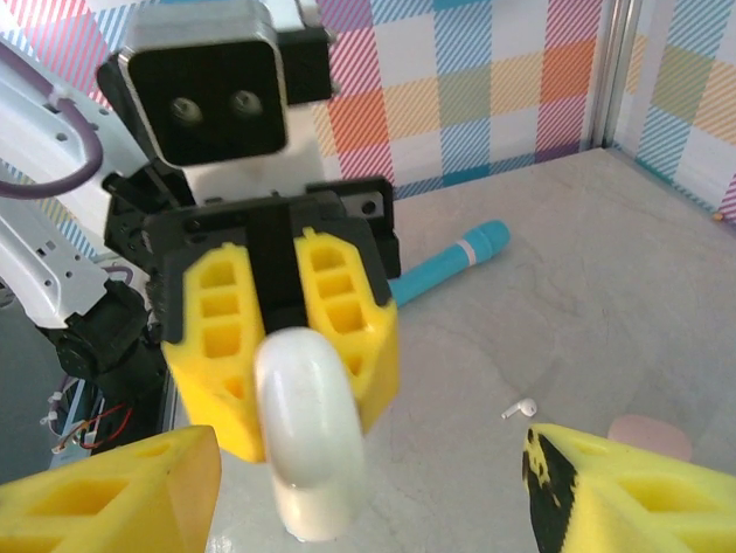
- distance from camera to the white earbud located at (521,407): 17 in
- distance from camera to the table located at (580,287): 22 in
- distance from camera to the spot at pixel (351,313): 5 in
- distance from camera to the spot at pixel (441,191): 30 in
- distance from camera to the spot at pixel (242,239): 6 in
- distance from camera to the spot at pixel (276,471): 4 in
